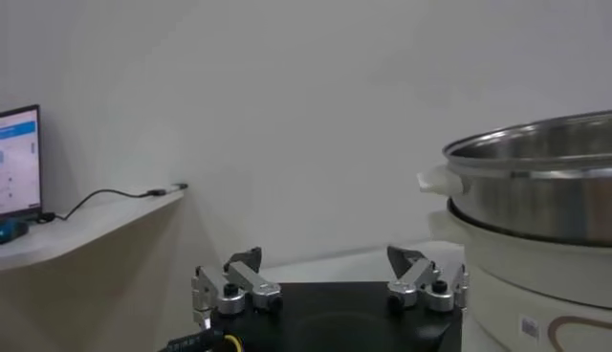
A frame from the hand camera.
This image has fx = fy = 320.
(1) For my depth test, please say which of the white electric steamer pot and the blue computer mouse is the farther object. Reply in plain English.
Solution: Probably the blue computer mouse.
